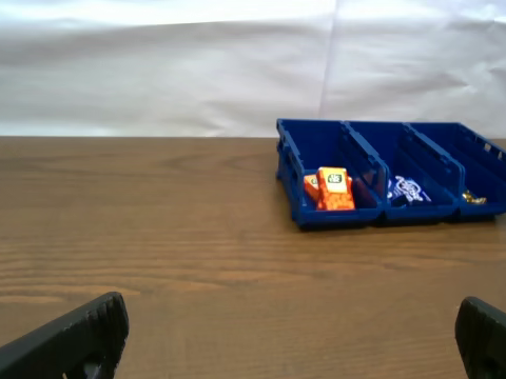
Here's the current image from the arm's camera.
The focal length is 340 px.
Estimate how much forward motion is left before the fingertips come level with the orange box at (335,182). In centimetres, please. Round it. 31
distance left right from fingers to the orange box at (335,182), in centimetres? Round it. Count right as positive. 4
